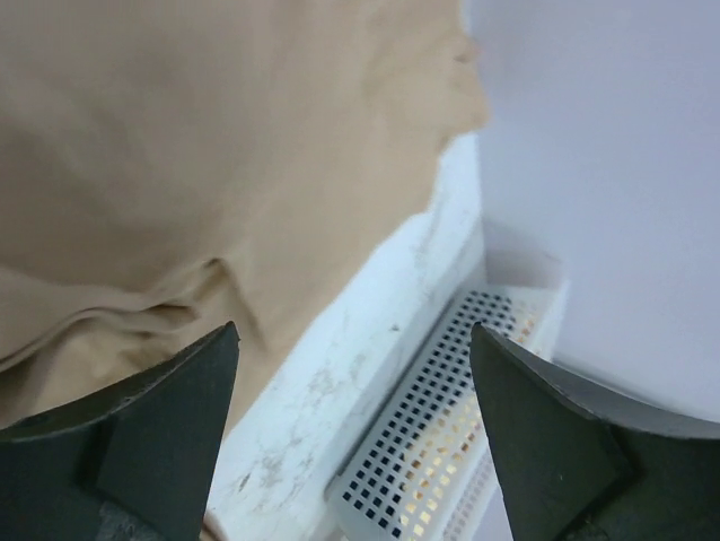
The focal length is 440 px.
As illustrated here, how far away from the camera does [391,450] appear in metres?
0.39

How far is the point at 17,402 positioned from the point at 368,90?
0.723 ft

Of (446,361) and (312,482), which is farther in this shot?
(446,361)

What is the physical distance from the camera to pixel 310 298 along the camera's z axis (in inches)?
10.54

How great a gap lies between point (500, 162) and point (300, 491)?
34.1 centimetres

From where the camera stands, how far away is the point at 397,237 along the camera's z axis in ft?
1.15

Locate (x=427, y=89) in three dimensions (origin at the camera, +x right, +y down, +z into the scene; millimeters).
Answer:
(43, -115, 281)

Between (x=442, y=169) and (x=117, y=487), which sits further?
(x=442, y=169)

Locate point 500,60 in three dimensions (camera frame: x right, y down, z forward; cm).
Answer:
(10.8, -16.1, 33.8)

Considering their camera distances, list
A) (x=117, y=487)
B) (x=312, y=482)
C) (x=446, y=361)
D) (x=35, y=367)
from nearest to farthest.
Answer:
(x=117, y=487)
(x=35, y=367)
(x=312, y=482)
(x=446, y=361)

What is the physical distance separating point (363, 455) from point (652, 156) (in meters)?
0.34

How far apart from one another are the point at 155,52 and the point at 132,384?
0.12 metres

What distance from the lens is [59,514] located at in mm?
62

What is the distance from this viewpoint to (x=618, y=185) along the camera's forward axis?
35.8 centimetres

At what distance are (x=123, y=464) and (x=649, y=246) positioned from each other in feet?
1.41

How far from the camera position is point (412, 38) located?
0.26 m

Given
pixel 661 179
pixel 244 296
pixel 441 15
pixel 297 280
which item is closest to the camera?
pixel 244 296

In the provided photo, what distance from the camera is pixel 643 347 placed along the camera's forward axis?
1.613 ft

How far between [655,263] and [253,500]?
39.0 cm

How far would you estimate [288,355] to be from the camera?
272 mm

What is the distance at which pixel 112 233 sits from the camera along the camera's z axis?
0.16m

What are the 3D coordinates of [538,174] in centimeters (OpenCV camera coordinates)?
(16.2, -8.7, 39.8)

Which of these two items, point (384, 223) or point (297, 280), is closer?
point (297, 280)
